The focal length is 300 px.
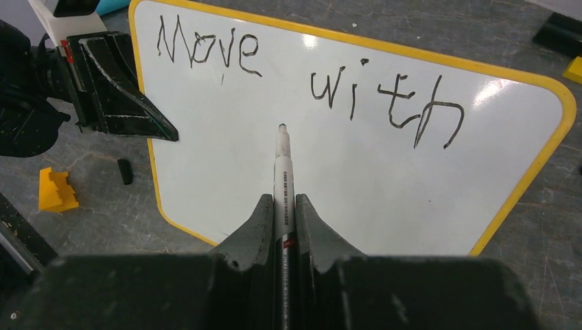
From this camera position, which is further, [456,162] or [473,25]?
[473,25]

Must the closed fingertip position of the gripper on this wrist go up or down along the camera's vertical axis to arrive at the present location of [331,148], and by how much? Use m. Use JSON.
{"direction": "up", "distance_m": 0.033}

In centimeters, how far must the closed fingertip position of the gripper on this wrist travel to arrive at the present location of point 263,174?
14.9

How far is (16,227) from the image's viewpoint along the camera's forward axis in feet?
1.550

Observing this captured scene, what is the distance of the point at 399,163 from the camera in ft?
0.763

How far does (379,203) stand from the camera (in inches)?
10.13

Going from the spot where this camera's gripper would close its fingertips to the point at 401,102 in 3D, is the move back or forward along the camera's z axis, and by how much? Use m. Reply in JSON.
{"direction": "forward", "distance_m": 0.060}

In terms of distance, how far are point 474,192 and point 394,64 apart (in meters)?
0.111

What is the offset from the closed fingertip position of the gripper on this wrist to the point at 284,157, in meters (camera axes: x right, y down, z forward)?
(-0.001, -0.022, 0.004)

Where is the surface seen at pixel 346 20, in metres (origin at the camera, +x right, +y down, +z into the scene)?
(0.090, -0.231, 0.468)

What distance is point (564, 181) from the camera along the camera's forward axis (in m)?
0.354

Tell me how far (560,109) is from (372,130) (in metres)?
0.111

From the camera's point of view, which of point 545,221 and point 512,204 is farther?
point 545,221

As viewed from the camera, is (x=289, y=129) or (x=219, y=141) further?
(x=219, y=141)

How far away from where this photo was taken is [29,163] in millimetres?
498

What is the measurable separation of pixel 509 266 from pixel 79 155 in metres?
0.634

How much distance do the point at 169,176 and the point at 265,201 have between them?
10.50 inches

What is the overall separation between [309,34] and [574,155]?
374mm

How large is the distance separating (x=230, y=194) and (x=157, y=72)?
14.6cm

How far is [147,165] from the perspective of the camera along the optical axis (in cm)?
45.8

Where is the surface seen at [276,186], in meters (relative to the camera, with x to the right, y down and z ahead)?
(-0.006, 0.009, 0.140)

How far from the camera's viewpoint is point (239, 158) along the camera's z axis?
30.0cm

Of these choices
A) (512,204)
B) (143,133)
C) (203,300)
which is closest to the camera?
(203,300)

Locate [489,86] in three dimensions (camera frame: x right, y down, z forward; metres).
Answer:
(0.124, -0.049, 0.182)

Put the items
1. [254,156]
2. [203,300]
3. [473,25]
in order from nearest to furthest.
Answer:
[203,300]
[254,156]
[473,25]

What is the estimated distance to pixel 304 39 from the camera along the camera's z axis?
0.219 meters

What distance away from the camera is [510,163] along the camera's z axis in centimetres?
19.6
